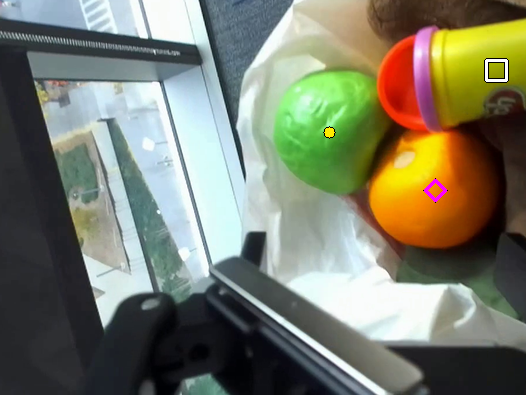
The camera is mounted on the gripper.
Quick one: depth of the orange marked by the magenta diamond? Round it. ~9 inches
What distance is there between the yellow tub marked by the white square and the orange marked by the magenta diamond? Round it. ~3 inches
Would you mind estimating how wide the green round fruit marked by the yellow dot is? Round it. ~3 inches
